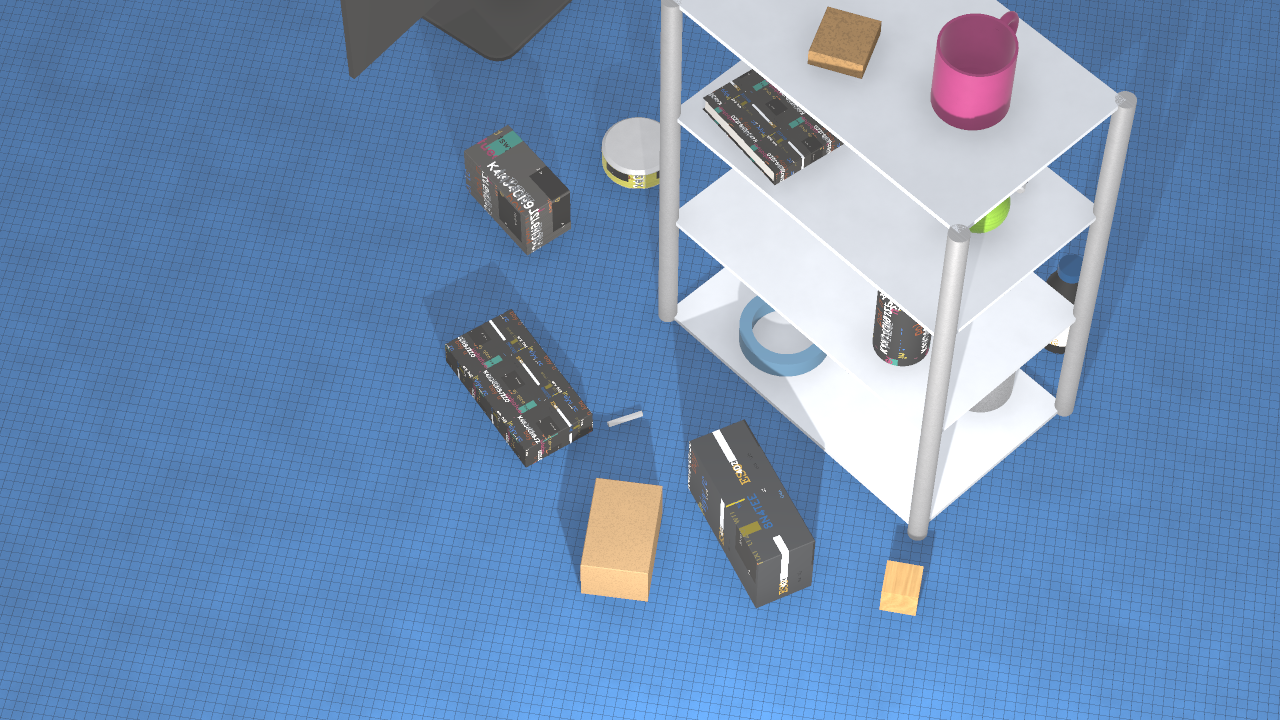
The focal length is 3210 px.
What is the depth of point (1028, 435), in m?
3.538
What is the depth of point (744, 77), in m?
3.330
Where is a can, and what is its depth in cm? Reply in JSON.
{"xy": [633, 153], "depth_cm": 371.8}
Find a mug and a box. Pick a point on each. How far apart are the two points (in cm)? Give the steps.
Mug: pixel (975, 70), depth: about 312.3 cm
Box: pixel (517, 189), depth: about 363.9 cm
Offset in the image plane: about 47.3 cm
Depth offset = 363.9 - 312.3 = 51.6 cm
Distance = sqrt(offset in the image plane^2 + depth offset^2) = sqrt(47.3^2 + 51.6^2) = 70.0 cm
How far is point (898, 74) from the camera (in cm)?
312.6
